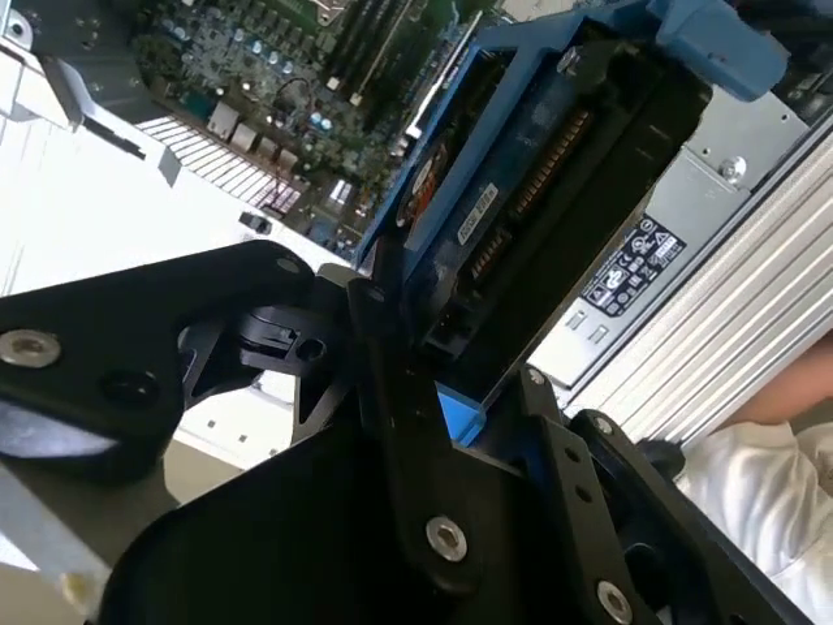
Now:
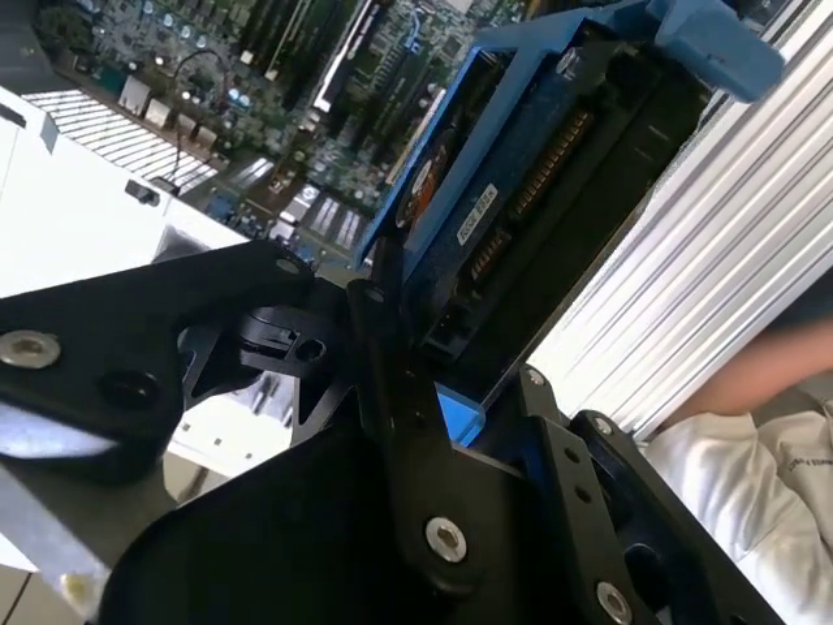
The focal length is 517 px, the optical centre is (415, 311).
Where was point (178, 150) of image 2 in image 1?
[266, 173]
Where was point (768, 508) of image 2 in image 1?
[813, 516]
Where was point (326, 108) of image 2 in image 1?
[416, 135]
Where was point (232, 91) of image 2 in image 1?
[314, 115]
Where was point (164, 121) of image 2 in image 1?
[250, 145]
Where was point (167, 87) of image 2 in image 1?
[250, 111]
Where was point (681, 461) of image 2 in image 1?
[721, 470]
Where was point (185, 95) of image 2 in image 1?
[268, 119]
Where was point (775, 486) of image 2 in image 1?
[817, 494]
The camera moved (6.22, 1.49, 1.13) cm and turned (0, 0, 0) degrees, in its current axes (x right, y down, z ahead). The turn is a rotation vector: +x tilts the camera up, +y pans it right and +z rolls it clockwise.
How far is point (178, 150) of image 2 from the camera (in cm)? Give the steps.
Same point in image 1: (266, 173)
Lens distortion: small
Corrected for the turn = (266, 173) rotated by (0, 0, 0) degrees = (266, 173)
Shift in x = 266 − 178 = 88 px
Pixels from centre = 266 − 415 = -149 px
Depth = (focal length × move right − pixels from centre × move ahead) ÷ shift = (517 × 6.22 − (-149) × 1.13) ÷ 88 = (3215.74 − (-168.37)) ÷ 88 = 3384.11 ÷ 88 = 38.5 cm
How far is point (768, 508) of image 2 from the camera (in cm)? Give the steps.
Same point in image 1: (813, 516)
Lens distortion: small
Corrected for the turn = (813, 516) rotated by (0, 0, 0) degrees = (813, 516)
Shift in x = 813 − 768 = 45 px
Pixels from centre = 813 − 415 = 398 px
Depth = (focal length × move right − pixels from centre × move ahead) ÷ shift = (517 × 6.22 − 398 × 1.13) ÷ 45 = (3215.74 − 449.74) ÷ 45 = 2766 ÷ 45 = 61.5 cm
